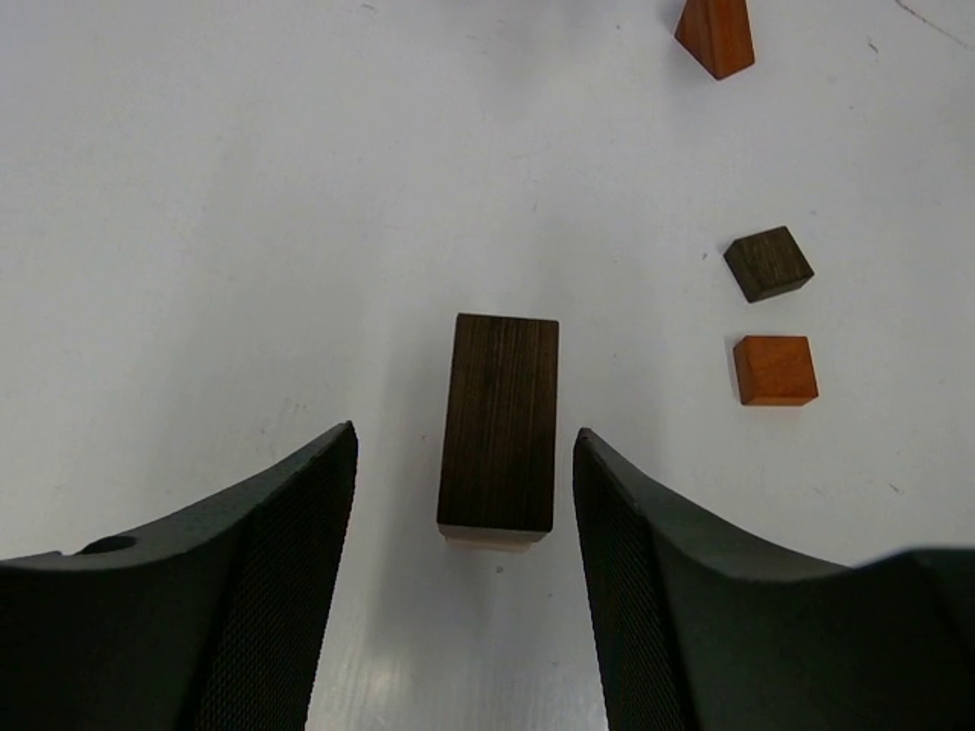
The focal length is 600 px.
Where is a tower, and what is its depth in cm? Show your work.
Pixel: (500, 434)
Endpoints: (445, 425), (555, 434)
Span in pixels = sqrt((555 - 445)^2 + (434 - 425)^2) = 110 px
Actual span: about 2.9 cm
Depth = focal length * actual span / span in pixels = 600 * 2.9 / 110 = 15.8 cm
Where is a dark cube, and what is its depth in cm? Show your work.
Pixel: (768, 262)
Endpoints: (736, 279), (799, 248)
Span in pixels = sqrt((799 - 736)^2 + (279 - 248)^2) = 70 px
Actual span: about 3.3 cm
Depth = focal length * actual span / span in pixels = 600 * 3.3 / 70 = 28.3 cm
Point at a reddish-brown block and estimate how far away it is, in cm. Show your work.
Pixel: (715, 34)
Endpoints: (678, 40), (751, 40)
Span in pixels = 751 - 678 = 73 px
Actual span: about 4.1 cm
Depth = focal length * actual span / span in pixels = 600 * 4.1 / 73 = 33.7 cm
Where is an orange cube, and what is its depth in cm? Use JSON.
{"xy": [776, 370], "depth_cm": 26.6}
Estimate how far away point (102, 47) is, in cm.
34.0
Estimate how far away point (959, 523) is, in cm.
25.8
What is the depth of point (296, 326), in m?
0.281
